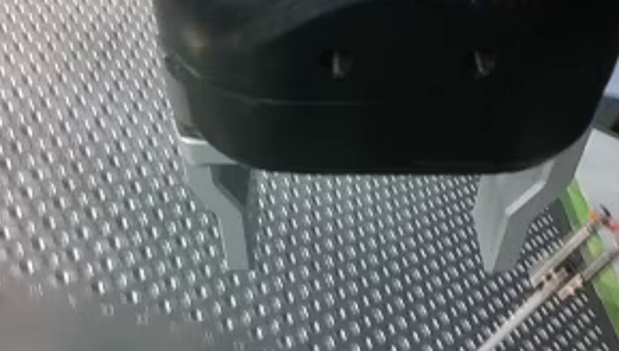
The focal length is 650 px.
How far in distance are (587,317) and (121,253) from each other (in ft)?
1.380

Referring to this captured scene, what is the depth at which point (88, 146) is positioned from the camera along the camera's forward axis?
47.5 centimetres

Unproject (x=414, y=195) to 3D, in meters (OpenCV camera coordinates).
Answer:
(0.100, 0.019, 0.619)

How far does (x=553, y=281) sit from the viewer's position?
1.250 feet

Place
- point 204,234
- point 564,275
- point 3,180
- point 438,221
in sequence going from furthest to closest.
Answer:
point 438,221, point 204,234, point 3,180, point 564,275

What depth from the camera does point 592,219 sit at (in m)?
0.361

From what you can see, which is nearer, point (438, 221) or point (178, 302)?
point (178, 302)

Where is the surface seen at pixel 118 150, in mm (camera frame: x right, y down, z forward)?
(-141, -18, 487)

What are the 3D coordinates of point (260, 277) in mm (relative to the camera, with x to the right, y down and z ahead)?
(-34, 70, 445)

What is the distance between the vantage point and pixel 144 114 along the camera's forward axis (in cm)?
53.5

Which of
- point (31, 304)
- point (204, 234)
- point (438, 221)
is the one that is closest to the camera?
point (31, 304)

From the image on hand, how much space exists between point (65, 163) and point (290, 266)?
0.170 m

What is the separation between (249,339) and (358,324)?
0.089 m

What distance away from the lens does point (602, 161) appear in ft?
3.056

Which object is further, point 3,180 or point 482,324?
point 482,324

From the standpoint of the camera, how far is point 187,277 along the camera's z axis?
0.417 m

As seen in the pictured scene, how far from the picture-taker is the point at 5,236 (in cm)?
38.2

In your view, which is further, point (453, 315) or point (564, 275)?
point (453, 315)

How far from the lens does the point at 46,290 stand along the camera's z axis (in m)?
0.365

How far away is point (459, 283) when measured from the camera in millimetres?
541

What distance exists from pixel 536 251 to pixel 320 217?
0.806ft

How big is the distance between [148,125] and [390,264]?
22.3 cm

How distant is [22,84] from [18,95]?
0.053 ft
